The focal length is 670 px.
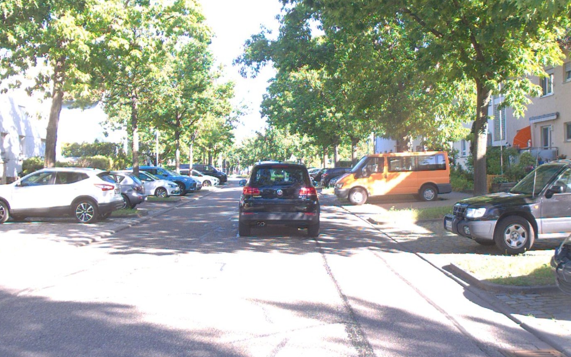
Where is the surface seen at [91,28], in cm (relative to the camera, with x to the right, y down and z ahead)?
(-761, -560, 2629)

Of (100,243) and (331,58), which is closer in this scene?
(100,243)

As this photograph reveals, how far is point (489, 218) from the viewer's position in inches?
450

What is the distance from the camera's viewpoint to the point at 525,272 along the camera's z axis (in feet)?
29.4

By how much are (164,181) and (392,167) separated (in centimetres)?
1352

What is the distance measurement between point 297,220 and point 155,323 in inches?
305

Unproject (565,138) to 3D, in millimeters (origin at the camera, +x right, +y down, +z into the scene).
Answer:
(13739, -1884, 32332)

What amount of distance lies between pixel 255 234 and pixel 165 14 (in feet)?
50.7

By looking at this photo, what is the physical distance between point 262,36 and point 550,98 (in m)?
15.7

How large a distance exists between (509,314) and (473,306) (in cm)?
42

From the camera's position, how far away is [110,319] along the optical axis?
698 cm

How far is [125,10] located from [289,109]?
2968 centimetres

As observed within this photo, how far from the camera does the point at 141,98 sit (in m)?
34.1

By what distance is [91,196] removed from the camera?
67.2 feet

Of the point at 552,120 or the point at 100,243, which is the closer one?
the point at 100,243

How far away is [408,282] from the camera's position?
29.3 feet

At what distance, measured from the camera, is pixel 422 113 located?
2821cm

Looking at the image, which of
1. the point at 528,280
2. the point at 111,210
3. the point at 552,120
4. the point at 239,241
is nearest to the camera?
the point at 528,280

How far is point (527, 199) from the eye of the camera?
11458 millimetres

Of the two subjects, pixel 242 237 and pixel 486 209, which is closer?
pixel 486 209

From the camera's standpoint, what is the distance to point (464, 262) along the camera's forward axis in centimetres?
999

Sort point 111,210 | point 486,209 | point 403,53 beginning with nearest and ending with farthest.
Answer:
point 486,209 → point 111,210 → point 403,53

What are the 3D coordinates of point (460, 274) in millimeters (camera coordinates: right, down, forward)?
(2499, 1317, 9497)
